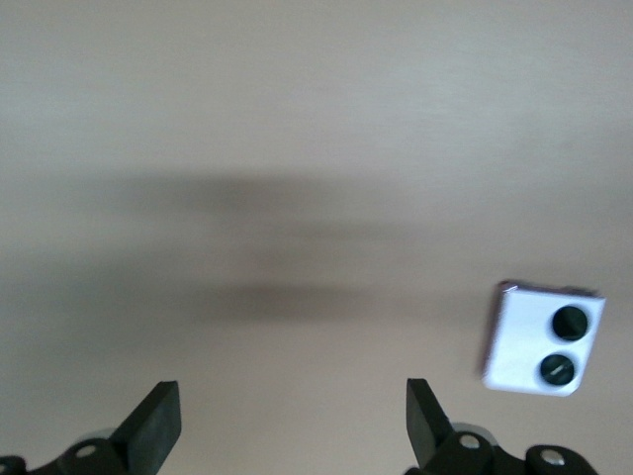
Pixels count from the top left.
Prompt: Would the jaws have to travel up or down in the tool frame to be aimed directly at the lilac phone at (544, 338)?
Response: down

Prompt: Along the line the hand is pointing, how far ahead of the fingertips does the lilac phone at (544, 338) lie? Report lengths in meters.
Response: 0.133

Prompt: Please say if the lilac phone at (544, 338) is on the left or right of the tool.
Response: right

